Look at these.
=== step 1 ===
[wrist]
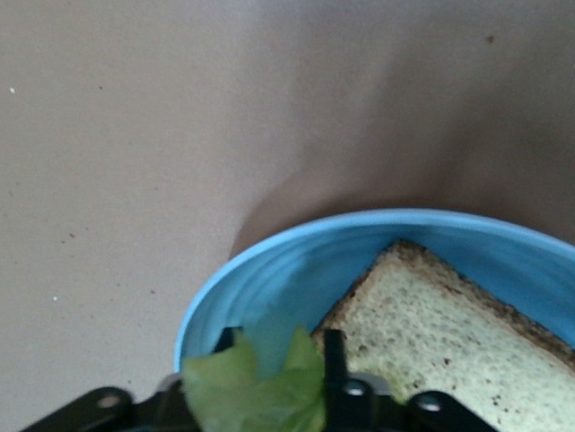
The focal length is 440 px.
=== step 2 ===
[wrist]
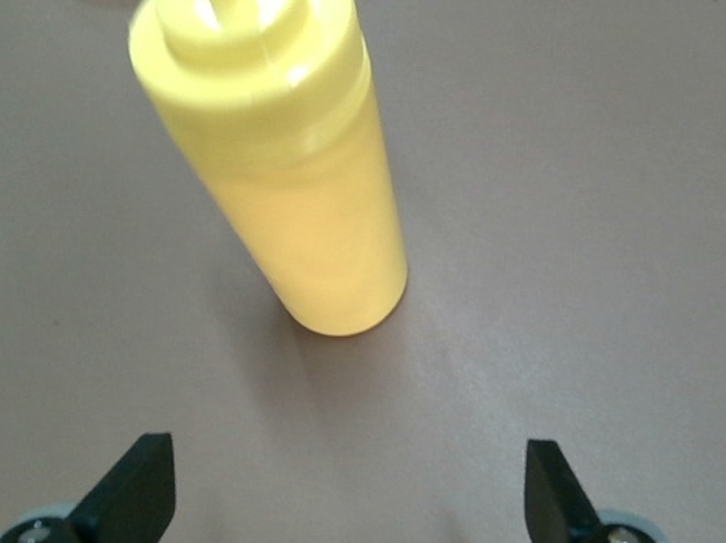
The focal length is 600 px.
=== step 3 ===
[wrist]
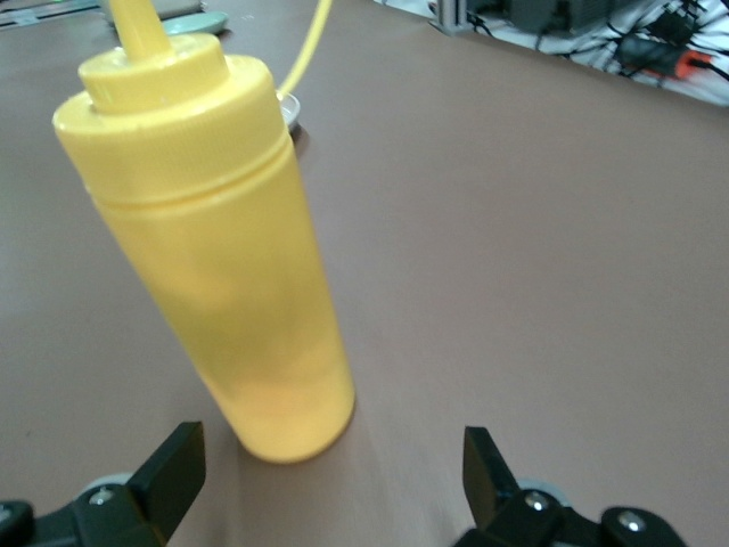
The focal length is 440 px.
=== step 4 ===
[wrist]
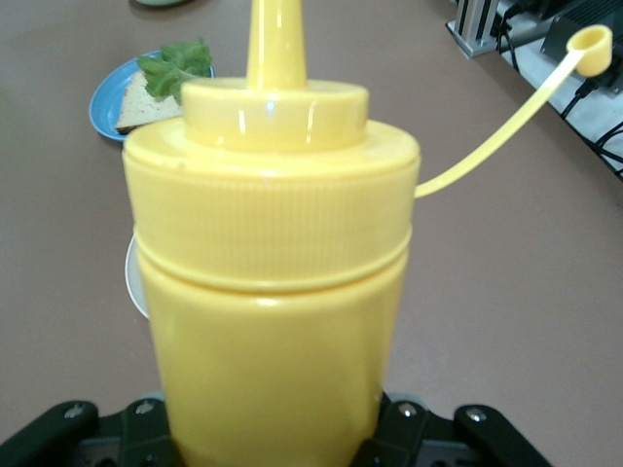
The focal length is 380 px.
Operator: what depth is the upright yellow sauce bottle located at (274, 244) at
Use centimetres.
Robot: It's 6.4 cm away.
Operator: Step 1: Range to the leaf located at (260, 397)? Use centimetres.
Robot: 12.1 cm, roughly.
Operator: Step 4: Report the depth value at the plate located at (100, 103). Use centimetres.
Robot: Looks like 57.8 cm.
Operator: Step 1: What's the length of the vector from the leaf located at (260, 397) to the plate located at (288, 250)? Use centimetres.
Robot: That's roughly 5.6 cm.
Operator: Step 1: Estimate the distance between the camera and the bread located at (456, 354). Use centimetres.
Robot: 15.6 cm from the camera.
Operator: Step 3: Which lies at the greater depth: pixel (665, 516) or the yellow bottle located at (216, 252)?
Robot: That would be pixel (665, 516).
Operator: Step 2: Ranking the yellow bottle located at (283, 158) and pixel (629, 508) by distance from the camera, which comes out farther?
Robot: Pixel (629, 508) sits farther back.
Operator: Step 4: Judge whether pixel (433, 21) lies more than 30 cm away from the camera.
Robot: yes
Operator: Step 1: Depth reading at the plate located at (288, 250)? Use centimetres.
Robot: That's 16.3 cm.
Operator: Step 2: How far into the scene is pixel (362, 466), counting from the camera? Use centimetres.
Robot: Roughly 26.1 cm.
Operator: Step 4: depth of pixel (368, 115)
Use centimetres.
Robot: It's about 51.5 cm away.
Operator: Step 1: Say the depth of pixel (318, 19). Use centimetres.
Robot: I'd estimate 12.9 cm.
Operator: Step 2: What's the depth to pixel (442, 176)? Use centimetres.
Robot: I'd estimate 31.7 cm.
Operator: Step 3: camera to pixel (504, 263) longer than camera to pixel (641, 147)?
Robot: no
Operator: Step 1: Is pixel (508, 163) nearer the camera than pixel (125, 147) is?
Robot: yes
